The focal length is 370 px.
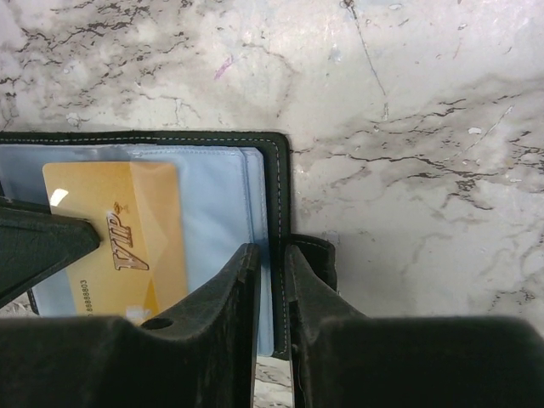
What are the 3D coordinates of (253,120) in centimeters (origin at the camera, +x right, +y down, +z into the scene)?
(-0.7, -3.2, 14.1)

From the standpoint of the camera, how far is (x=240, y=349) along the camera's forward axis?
0.286ft

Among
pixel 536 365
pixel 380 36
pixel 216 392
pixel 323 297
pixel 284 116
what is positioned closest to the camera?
pixel 536 365

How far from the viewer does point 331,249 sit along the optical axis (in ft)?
0.47

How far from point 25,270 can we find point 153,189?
6.2 cm

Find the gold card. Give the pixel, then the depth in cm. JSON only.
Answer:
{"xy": [127, 229], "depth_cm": 16.4}

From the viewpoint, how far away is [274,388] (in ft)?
0.60

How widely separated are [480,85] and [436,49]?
0.057 feet

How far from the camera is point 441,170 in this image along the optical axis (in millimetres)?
122

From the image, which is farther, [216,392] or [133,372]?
[216,392]

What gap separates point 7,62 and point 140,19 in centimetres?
8.0

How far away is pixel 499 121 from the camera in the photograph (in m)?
0.11

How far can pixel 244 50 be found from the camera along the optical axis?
13.3cm

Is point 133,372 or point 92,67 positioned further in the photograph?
point 92,67

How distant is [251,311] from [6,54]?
168 mm

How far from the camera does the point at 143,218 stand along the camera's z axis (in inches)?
6.31

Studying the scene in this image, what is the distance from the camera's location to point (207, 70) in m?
0.14

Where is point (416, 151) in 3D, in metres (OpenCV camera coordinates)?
(0.049, -0.018, 0.123)
